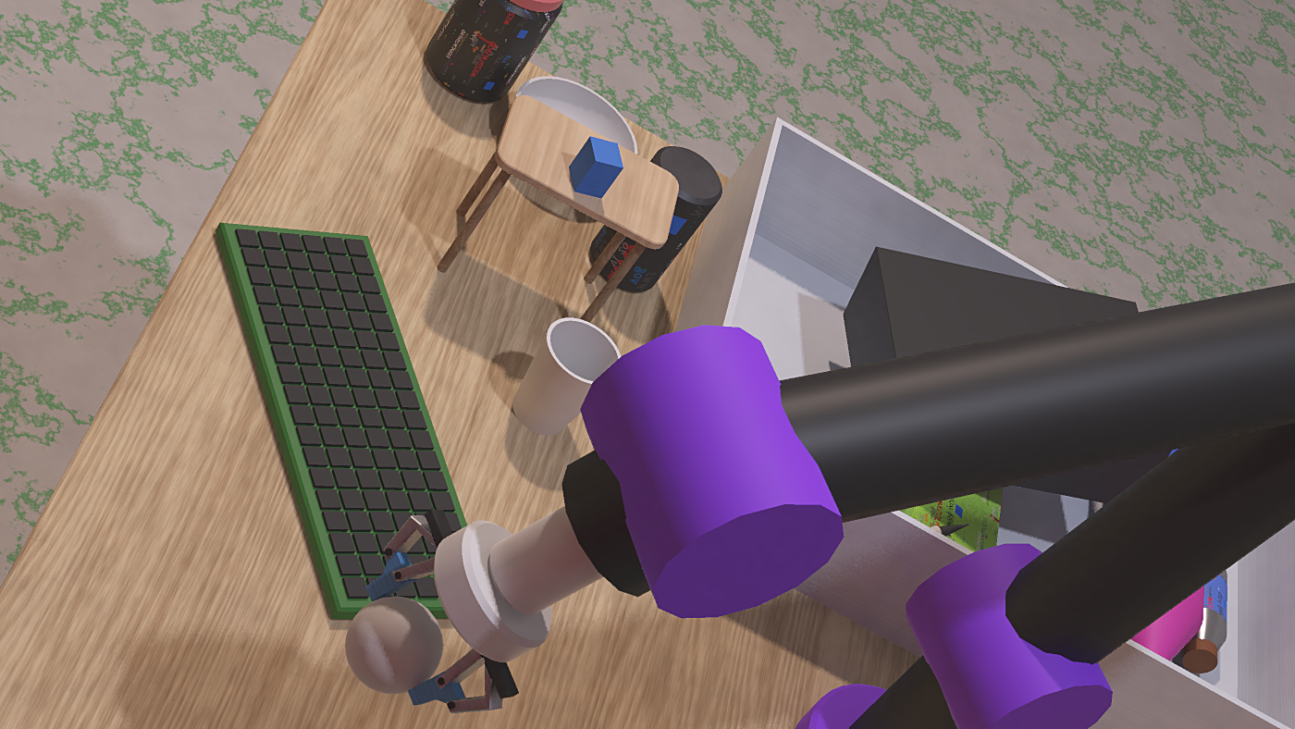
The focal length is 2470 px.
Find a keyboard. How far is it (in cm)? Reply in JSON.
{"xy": [340, 403], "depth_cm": 184.2}
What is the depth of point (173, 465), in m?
1.747
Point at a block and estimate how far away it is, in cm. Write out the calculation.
Pixel: (596, 166)
Endpoints: (578, 191), (613, 142)
Apparent size = sqrt((613 - 578)^2 + (191 - 142)^2) = 60 px
True size ≈ 4.7 cm
Distance from the camera = focal length * true size / apparent size = 2470 * 4.7 / 60 = 193.5 cm
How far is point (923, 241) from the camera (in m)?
2.233
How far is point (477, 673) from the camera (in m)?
1.765
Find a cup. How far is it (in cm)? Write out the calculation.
Pixel: (562, 375)
Endpoints: (524, 425), (595, 326)
Apparent size = sqrt((595 - 524)^2 + (425 - 326)^2) = 122 px
True size ≈ 9.6 cm
Distance from the camera = focal length * true size / apparent size = 2470 * 9.6 / 122 = 194.4 cm
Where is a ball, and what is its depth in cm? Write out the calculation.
Pixel: (394, 645)
Endpoints: (352, 668), (435, 619)
Apparent size = sqrt((435 - 352)^2 + (668 - 619)^2) = 96 px
True size ≈ 5.5 cm
Distance from the camera = focal length * true size / apparent size = 2470 * 5.5 / 96 = 141.5 cm
